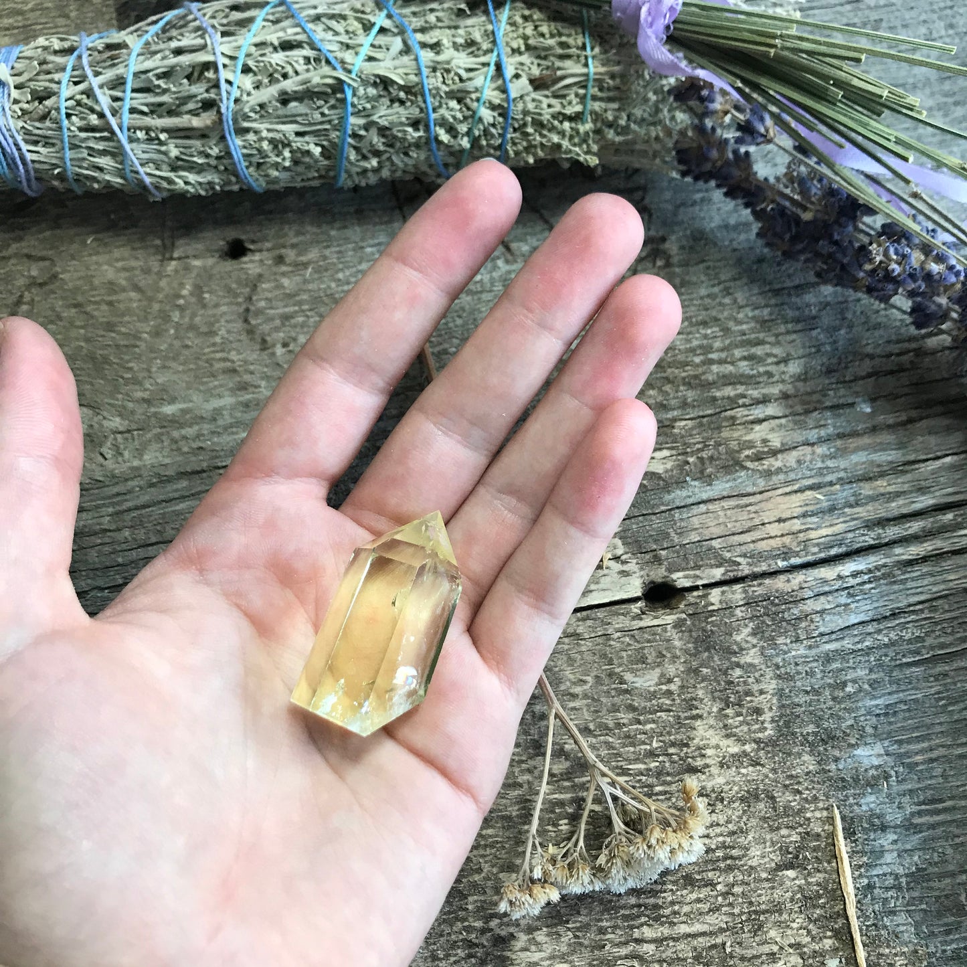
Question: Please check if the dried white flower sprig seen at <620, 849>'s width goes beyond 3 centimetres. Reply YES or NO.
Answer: YES

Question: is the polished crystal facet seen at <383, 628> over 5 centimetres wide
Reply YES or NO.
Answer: NO

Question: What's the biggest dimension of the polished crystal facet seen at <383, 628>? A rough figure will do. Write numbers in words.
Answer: Four centimetres

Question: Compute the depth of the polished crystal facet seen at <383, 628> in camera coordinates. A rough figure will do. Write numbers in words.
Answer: Twenty-three centimetres

